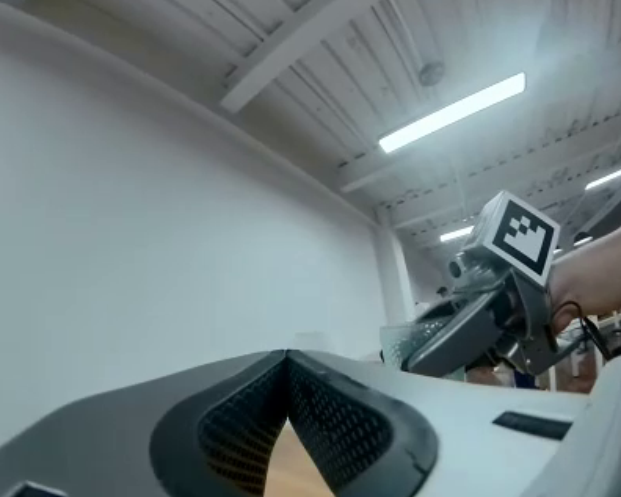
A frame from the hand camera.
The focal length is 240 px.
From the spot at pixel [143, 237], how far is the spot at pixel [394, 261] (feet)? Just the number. 10.5
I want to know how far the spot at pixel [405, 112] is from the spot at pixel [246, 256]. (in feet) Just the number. 6.4
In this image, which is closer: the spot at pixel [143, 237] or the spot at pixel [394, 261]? spot at pixel [143, 237]
